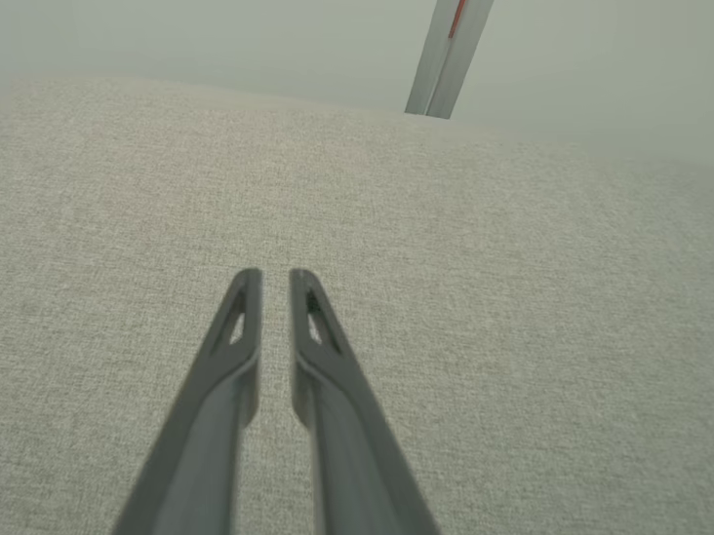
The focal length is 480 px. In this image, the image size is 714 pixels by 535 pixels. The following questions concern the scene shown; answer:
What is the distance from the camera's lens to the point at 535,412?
0.727 feet

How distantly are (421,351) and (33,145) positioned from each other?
0.938 ft

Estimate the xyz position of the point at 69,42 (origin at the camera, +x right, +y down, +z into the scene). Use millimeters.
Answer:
(-449, -360, 668)

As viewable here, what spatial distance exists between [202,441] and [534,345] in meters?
0.214

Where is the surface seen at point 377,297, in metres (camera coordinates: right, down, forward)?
(0.010, 0.015, 0.248)

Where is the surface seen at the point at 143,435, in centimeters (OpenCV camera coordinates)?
(-8.0, 6.5, 17.0)

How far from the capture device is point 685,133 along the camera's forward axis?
86.6 cm

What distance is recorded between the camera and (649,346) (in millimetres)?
268

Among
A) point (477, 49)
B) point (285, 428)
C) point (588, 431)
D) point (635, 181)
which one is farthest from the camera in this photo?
point (477, 49)

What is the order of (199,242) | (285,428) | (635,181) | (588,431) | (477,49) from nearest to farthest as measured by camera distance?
1. (285,428)
2. (588,431)
3. (199,242)
4. (635,181)
5. (477,49)

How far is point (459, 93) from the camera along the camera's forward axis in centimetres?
78.8

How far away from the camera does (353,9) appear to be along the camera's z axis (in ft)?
2.274

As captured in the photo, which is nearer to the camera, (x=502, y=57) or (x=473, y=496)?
(x=473, y=496)

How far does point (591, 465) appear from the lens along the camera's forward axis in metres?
0.212

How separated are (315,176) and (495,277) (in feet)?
0.426

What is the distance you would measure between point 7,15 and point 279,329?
77.5cm

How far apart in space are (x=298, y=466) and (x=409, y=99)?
0.706m

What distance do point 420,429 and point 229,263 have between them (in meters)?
0.120

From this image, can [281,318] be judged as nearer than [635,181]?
Yes

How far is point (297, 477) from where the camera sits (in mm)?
176

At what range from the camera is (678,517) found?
0.678 feet

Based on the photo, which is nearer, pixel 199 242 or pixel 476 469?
pixel 476 469

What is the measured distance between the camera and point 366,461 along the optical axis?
0.065 metres
